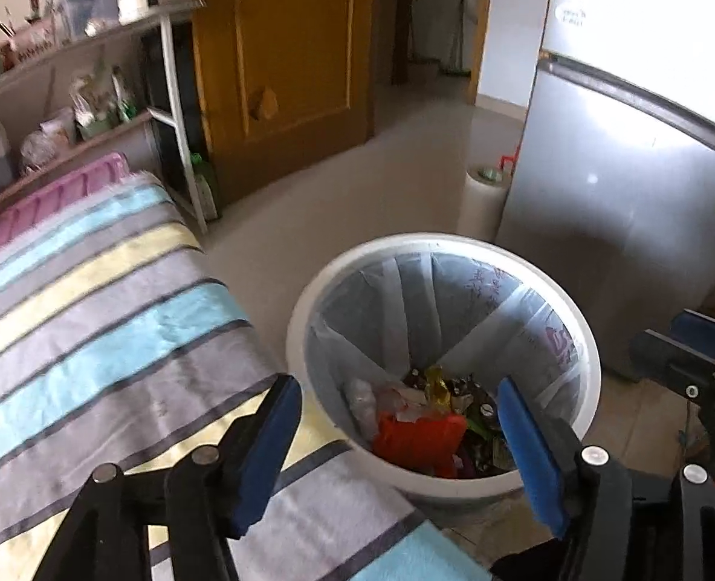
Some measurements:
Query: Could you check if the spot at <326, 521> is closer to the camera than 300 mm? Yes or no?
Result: yes
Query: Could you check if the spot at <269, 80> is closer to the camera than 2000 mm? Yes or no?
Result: yes
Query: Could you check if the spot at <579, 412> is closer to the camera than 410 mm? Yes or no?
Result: yes
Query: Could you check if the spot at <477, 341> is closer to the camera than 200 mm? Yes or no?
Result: no
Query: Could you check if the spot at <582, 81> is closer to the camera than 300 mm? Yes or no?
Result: no
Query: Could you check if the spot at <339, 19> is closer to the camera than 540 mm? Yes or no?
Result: no
